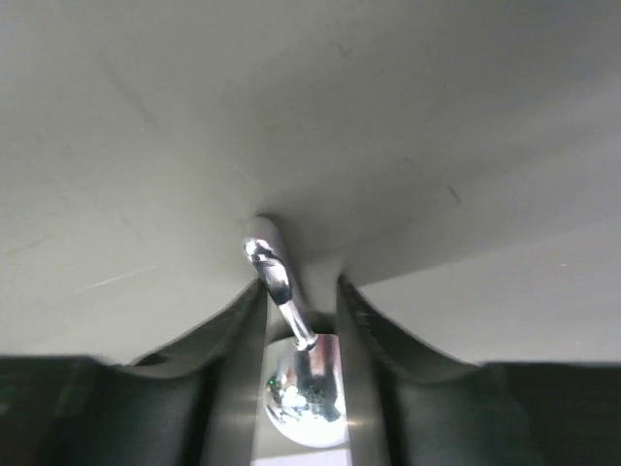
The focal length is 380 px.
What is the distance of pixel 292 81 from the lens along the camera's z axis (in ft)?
0.294

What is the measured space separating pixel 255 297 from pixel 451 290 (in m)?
0.080

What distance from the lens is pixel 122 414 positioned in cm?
4.4

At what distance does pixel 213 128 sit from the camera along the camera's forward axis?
99 millimetres

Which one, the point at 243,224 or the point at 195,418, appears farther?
the point at 243,224

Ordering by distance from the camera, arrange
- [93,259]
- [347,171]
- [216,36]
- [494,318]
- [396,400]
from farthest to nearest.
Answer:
[494,318]
[93,259]
[347,171]
[216,36]
[396,400]

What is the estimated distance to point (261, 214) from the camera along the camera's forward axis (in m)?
0.122

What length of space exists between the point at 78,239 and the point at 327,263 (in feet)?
0.288

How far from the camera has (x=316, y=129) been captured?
0.099 meters

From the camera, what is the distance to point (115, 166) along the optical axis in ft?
0.353

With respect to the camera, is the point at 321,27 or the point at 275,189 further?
the point at 275,189

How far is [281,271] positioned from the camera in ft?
0.408

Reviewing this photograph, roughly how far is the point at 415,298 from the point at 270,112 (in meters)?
0.100

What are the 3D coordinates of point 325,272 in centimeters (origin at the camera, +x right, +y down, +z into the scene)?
(0.6, 1.4, 14.4)

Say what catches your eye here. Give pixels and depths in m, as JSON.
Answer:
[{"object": "metal spoon", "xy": [299, 393], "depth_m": 0.163}]

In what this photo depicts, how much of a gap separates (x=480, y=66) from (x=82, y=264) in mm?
144

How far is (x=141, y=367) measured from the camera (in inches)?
2.90

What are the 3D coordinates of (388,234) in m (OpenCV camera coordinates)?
(0.026, -0.001, 0.129)
